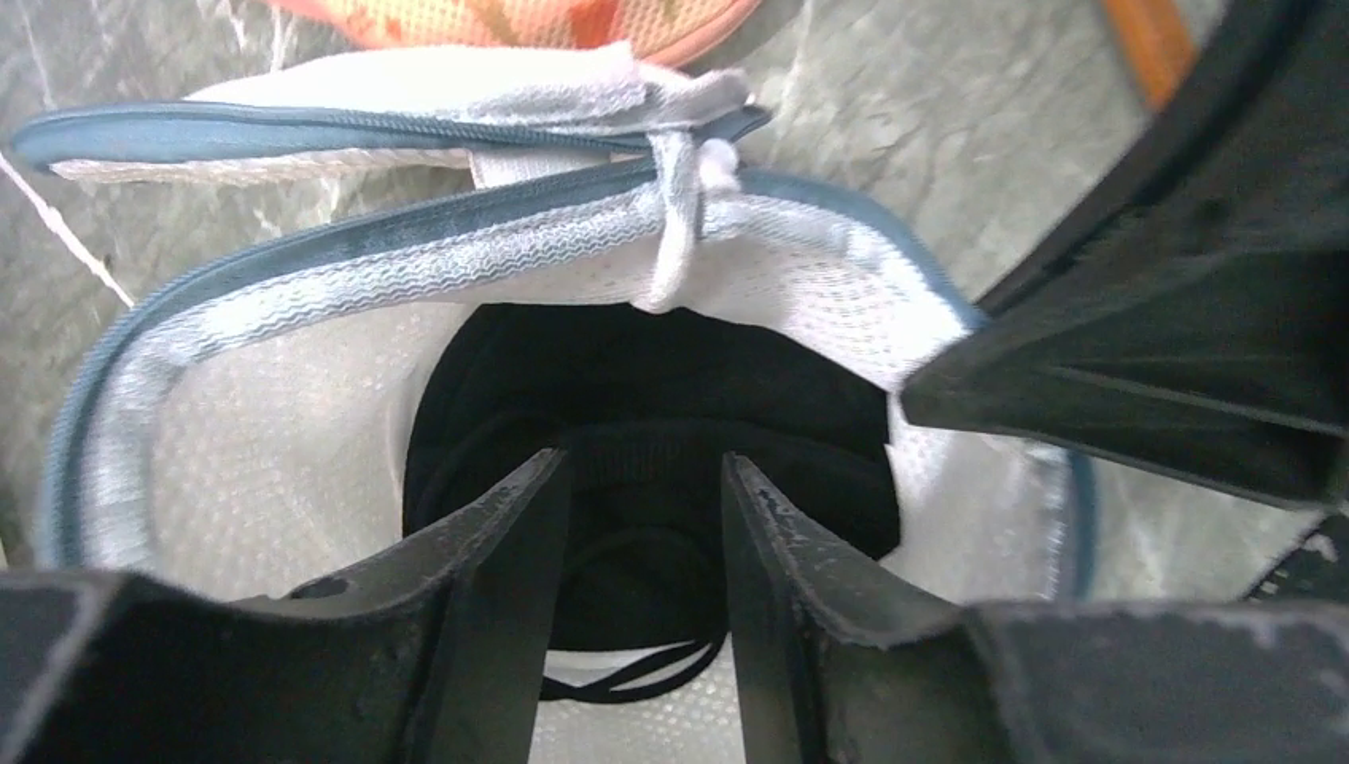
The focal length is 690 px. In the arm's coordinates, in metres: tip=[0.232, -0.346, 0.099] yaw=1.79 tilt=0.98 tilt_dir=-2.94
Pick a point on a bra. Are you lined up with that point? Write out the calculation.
Bra: at (637, 374)
Spot straight below the gripper: (646, 462)
Error right in the picture ≈ -0.003 m
Error up in the picture ≈ 0.026 m
Picture right, in the arm's axes = (cos(yaw), sin(yaw)) = (cos(1.79), sin(1.79)) = (-0.217, 0.976)
Picture up, in the arm's axes = (-sin(yaw), cos(yaw)) = (-0.976, -0.217)
Move = error right × picture right + error up × picture up = -0.003 × (-0.217, 0.976) + 0.026 × (-0.976, -0.217) = (-0.025, -0.009) m
New position = tip + move = (0.232, -0.346) + (-0.025, -0.009) = (0.207, -0.355) m
Distance to move = √((-0.025)² + (-0.009)²) = 0.027 m
Lined up (within 0.02 m)? 0.027 ≥ 0.02, so no
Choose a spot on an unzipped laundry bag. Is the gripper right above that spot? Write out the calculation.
Unzipped laundry bag: at (239, 478)
Spot straight below the gripper: (646, 462)
Error right in the picture ≈ -0.079 m
Error up in the picture ≈ -0.003 m
Picture right, in the arm's axes = (cos(yaw), sin(yaw)) = (cos(1.79), sin(1.79)) = (-0.217, 0.976)
Picture up, in the arm's axes = (-sin(yaw), cos(yaw)) = (-0.976, -0.217)
Move = error right × picture right + error up × picture up = -0.079 × (-0.217, 0.976) + (-0.003) × (-0.976, -0.217) = (0.020, -0.076) m
New position = tip + move = (0.232, -0.346) + (0.020, -0.076) = (0.252, -0.422) m
Distance to move = √(0.020² + (-0.076)²) = 0.079 m
Lined up (within 0.02 m)? 0.079 ≥ 0.02, so no
